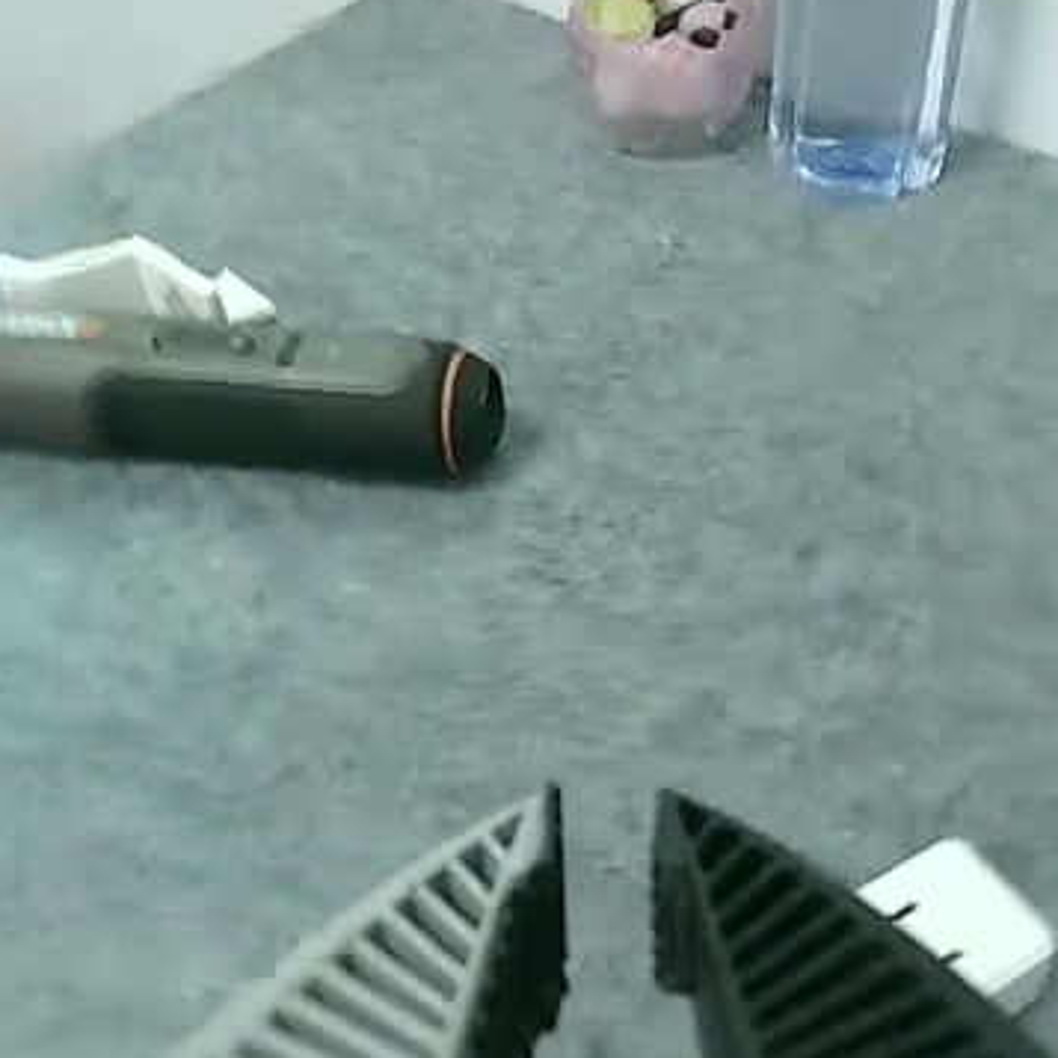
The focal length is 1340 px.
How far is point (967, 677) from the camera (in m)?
0.279
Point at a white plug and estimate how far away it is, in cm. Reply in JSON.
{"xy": [943, 893], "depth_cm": 24.5}
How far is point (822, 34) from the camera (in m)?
0.415
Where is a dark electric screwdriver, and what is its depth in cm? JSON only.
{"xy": [22, 377], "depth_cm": 33.2}
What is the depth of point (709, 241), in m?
0.399
